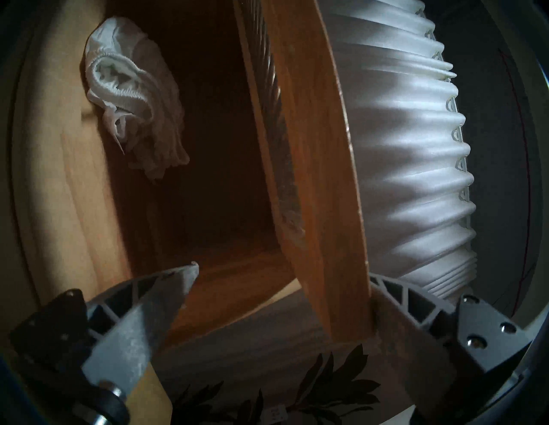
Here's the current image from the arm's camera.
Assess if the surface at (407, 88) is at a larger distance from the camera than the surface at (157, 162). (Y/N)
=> Y
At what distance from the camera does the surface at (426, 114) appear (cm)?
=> 125.9cm
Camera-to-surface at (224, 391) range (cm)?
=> 100.8cm
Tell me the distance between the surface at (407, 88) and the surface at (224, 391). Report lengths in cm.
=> 216.0cm
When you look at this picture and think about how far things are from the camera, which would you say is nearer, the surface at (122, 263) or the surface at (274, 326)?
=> the surface at (122, 263)
